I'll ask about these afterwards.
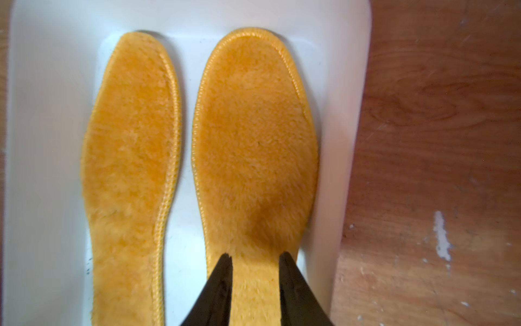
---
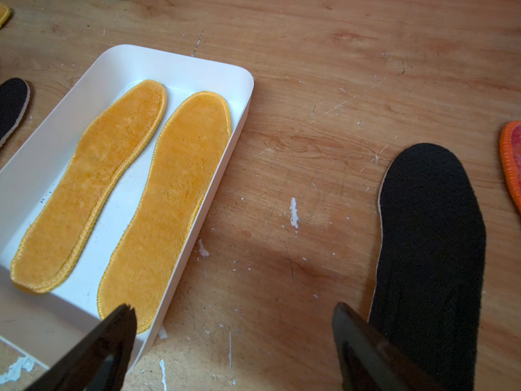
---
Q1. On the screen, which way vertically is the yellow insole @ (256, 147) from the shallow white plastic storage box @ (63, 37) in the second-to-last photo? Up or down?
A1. down

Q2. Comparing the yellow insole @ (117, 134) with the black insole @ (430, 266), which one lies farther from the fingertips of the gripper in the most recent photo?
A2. the yellow insole

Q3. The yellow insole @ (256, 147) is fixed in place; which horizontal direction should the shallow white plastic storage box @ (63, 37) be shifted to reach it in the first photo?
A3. right

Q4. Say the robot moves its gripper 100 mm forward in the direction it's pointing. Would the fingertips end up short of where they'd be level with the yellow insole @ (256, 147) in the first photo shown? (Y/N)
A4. N

